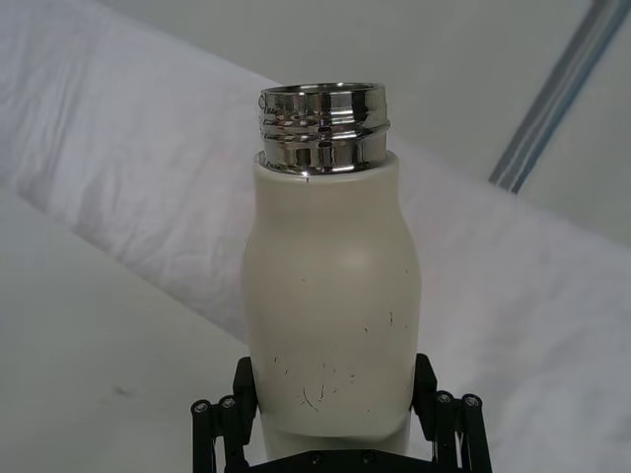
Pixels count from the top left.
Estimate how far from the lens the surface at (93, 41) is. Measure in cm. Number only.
57.4
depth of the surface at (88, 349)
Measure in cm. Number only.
38.4
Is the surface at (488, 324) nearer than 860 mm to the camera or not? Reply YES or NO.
YES
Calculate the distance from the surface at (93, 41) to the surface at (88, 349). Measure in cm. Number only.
46.2
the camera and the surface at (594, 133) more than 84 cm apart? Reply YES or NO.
NO
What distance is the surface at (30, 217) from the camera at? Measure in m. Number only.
0.547
